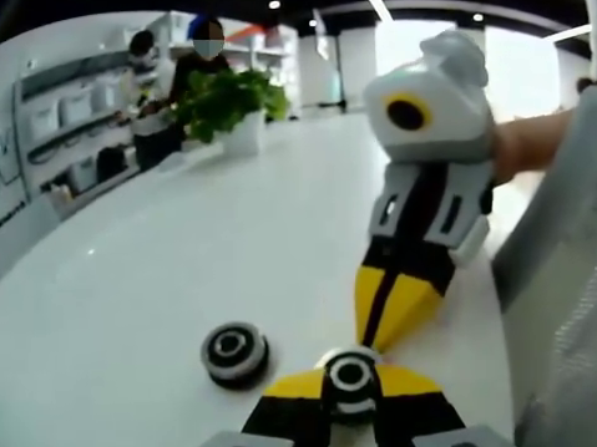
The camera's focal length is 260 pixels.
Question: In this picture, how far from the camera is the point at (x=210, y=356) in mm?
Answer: Estimated at 136 millimeters.

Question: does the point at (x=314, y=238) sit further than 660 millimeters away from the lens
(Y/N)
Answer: N

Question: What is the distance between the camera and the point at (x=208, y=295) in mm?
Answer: The camera is 219 millimeters from the point at (x=208, y=295).

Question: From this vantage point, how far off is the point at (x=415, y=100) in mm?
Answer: Close to 123 millimeters.

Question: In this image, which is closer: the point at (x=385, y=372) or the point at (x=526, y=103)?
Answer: The point at (x=385, y=372) is closer to the camera.

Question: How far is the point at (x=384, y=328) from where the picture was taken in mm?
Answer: About 124 millimeters from the camera.

